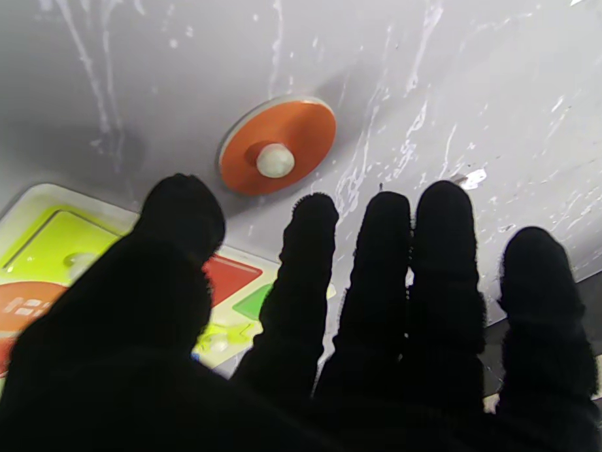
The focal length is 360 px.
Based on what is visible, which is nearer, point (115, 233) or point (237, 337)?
point (115, 233)

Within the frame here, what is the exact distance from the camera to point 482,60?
133 mm

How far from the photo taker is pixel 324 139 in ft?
0.466

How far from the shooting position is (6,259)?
0.151m

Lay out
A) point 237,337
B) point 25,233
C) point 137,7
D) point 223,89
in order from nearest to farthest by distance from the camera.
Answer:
point 137,7, point 223,89, point 25,233, point 237,337

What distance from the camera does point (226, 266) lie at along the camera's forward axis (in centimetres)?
19.4

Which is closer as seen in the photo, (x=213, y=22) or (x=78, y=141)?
(x=213, y=22)

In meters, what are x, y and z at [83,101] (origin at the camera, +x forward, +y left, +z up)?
(0.112, 0.066, 0.038)

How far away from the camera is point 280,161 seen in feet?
0.438

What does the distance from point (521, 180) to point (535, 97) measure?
6.7 cm

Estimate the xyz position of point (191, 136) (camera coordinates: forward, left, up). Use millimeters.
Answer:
(131, 39, 32)

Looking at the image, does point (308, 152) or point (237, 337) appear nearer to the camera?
point (308, 152)

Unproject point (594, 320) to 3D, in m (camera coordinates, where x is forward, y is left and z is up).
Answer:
(0.407, -0.356, -0.114)

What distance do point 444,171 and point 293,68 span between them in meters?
0.103

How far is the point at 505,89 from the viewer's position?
0.147 m

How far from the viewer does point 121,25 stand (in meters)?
0.098

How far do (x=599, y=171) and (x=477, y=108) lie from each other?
0.141 metres

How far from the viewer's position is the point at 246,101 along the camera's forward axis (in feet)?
0.409

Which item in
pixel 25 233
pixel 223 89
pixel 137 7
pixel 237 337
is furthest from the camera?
pixel 237 337

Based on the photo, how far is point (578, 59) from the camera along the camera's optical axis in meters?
0.143

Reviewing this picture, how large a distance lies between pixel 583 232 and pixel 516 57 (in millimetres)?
244

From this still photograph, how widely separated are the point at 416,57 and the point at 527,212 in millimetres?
175

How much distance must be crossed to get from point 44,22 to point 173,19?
32mm
